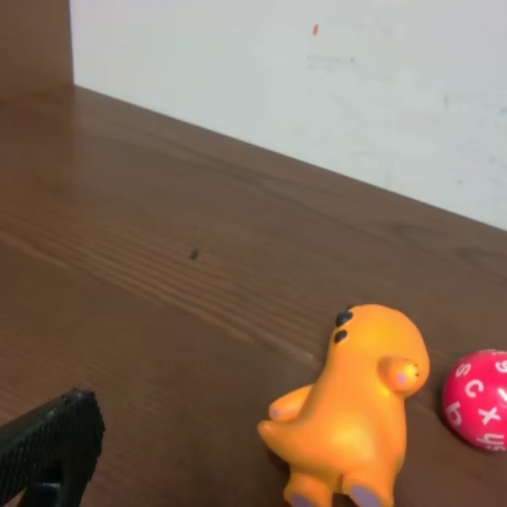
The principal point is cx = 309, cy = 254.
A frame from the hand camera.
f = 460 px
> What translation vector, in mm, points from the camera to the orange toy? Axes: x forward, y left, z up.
(221, -12, -84)
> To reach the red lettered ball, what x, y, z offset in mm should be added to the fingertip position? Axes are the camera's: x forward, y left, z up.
(187, -115, -49)
